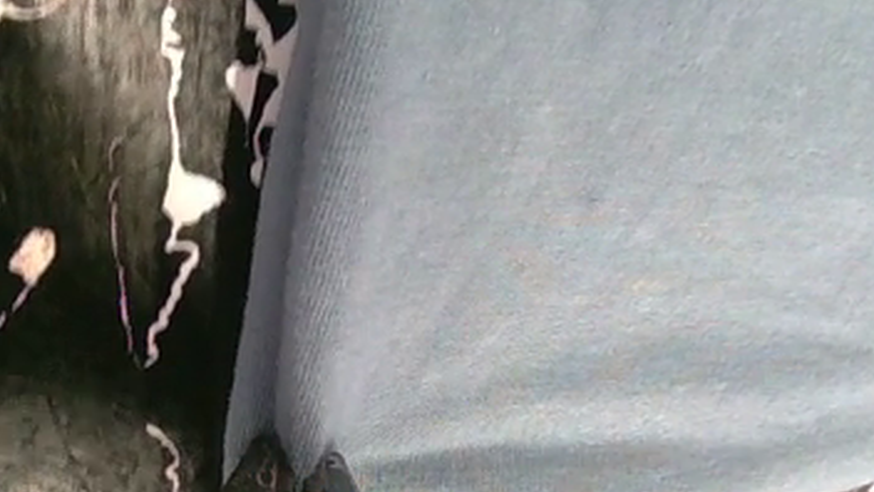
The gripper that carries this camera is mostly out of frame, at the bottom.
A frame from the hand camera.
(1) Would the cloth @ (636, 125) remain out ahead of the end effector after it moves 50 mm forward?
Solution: No.
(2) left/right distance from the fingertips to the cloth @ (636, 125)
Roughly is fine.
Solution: 50 mm right.
